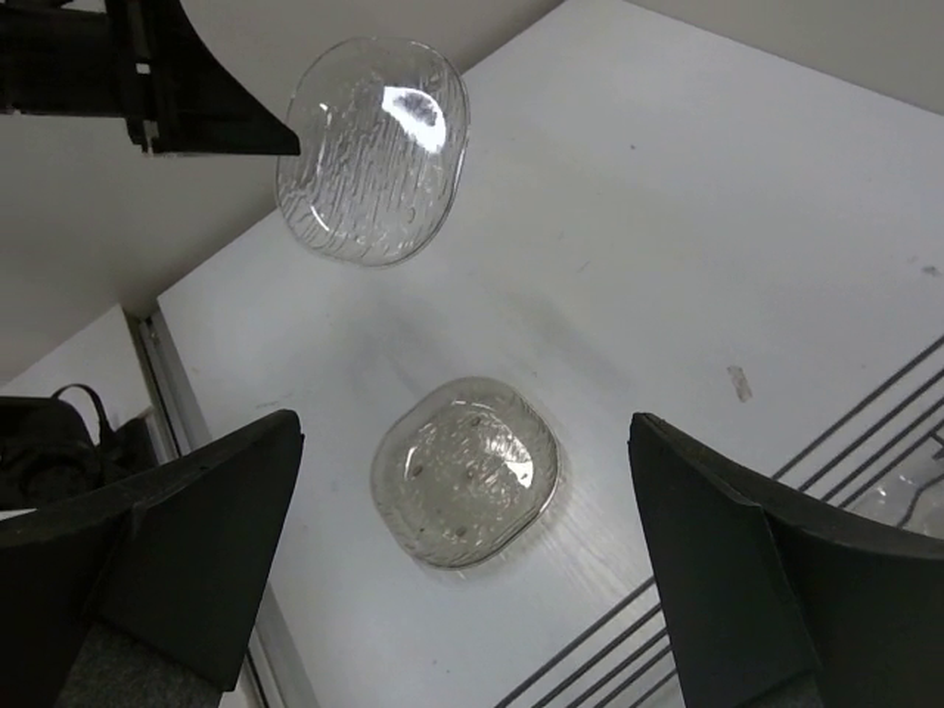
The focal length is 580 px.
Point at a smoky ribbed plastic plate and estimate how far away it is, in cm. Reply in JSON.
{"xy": [466, 468], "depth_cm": 46.2}
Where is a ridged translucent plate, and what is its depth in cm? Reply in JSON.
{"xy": [378, 109], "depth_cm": 37.8}
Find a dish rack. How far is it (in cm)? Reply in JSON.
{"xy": [890, 434], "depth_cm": 38.0}
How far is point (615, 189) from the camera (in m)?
0.569
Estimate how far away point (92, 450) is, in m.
0.456
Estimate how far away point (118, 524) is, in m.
0.077
